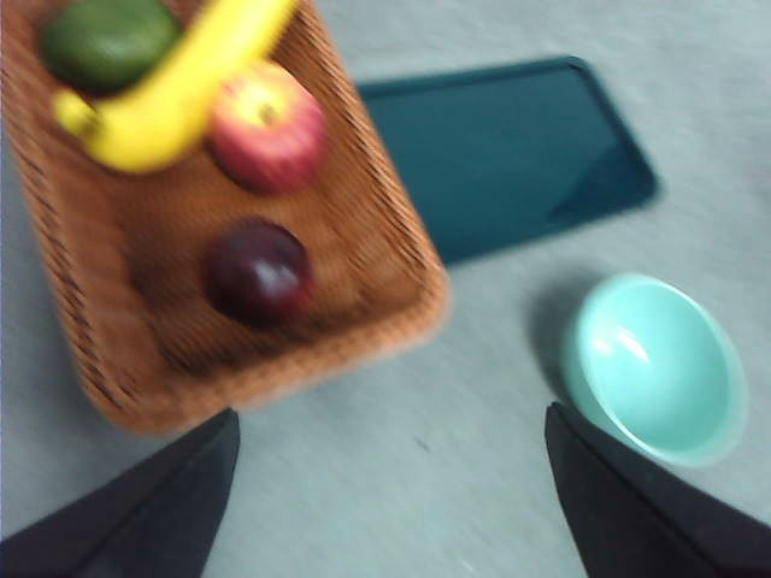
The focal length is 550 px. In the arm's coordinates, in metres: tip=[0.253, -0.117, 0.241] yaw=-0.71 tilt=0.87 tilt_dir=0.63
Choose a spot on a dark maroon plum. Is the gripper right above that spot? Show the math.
Dark maroon plum: at (258, 276)
Spot straight below the gripper: (294, 514)
Error right in the image ≈ -0.036 m
Error up in the image ≈ 0.109 m
Image right, in the arm's axes = (cos(yaw), sin(yaw)) = (cos(-0.71), sin(-0.71)) = (0.758, -0.652)
Image up, in the arm's axes = (-sin(yaw), cos(yaw)) = (0.652, 0.758)
Move = error right × image right + error up × image up = -0.036 × (0.758, -0.652) + 0.109 × (0.652, 0.758) = (0.044, 0.106) m
New position = tip + move = (0.253, -0.117) + (0.044, 0.106) = (0.297, -0.011) m
Distance to move = √(0.044² + 0.106²) = 0.115 m
Lined up (within 0.02 m)? 0.115 ≥ 0.02, so no
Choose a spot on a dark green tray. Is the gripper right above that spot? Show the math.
Dark green tray: at (518, 153)
Spot straight below the gripper: (294, 514)
Error right in the image ≈ 0.163 m
Error up in the image ≈ 0.286 m
Image right, in the arm's axes = (cos(yaw), sin(yaw)) = (cos(-0.71), sin(-0.71)) = (0.758, -0.652)
Image up, in the arm's axes = (-sin(yaw), cos(yaw)) = (0.652, 0.758)
Move = error right × image right + error up × image up = 0.163 × (0.758, -0.652) + 0.286 × (0.652, 0.758) = (0.310, 0.111) m
New position = tip + move = (0.253, -0.117) + (0.310, 0.111) = (0.563, -0.006) m
Distance to move = √(0.310² + 0.111²) = 0.329 m
Lined up (within 0.02 m)? 0.329 ≥ 0.02, so no
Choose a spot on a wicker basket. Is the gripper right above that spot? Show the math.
Wicker basket: at (164, 361)
Spot straight below the gripper: (294, 514)
Error right in the image ≈ -0.081 m
Error up in the image ≈ 0.076 m
Image right, in the arm's axes = (cos(yaw), sin(yaw)) = (cos(-0.71), sin(-0.71)) = (0.758, -0.652)
Image up, in the arm's axes = (-sin(yaw), cos(yaw)) = (0.652, 0.758)
Move = error right × image right + error up × image up = -0.081 × (0.758, -0.652) + 0.076 × (0.652, 0.758) = (-0.012, 0.110) m
New position = tip + move = (0.253, -0.117) + (-0.012, 0.110) = (0.241, -0.007) m
Distance to move = √((-0.012)² + 0.110²) = 0.111 m
Lined up (within 0.02 m)? 0.111 ≥ 0.02, so no
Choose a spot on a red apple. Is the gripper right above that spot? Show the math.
Red apple: at (269, 125)
Spot straight below the gripper: (294, 514)
Error right in the image ≈ -0.040 m
Error up in the image ≈ 0.199 m
Image right, in the arm's axes = (cos(yaw), sin(yaw)) = (cos(-0.71), sin(-0.71)) = (0.758, -0.652)
Image up, in the arm's axes = (-sin(yaw), cos(yaw)) = (0.652, 0.758)
Move = error right × image right + error up × image up = -0.040 × (0.758, -0.652) + 0.199 × (0.652, 0.758) = (0.099, 0.177) m
New position = tip + move = (0.253, -0.117) + (0.099, 0.177) = (0.352, 0.060) m
Distance to move = √(0.099² + 0.177²) = 0.203 m
Lined up (within 0.02 m)? 0.203 ≥ 0.02, so no
